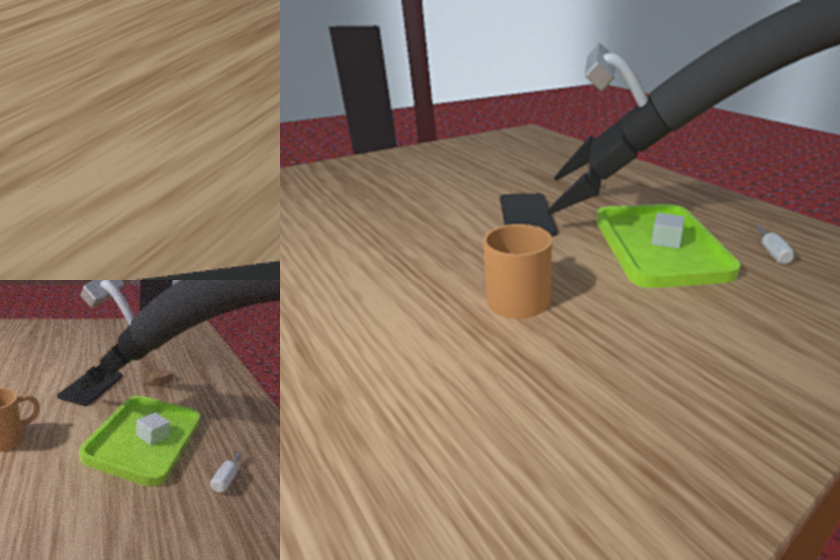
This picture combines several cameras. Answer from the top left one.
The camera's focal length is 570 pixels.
- depth of pixel <270, 44> (centimetres): 39.8
- depth of pixel <101, 250> (centimetres): 25.9
- depth of pixel <97, 265> (centimetres): 25.3
- depth of pixel <67, 4> (centimetres): 38.4
- depth of pixel <255, 113> (centimetres): 34.5
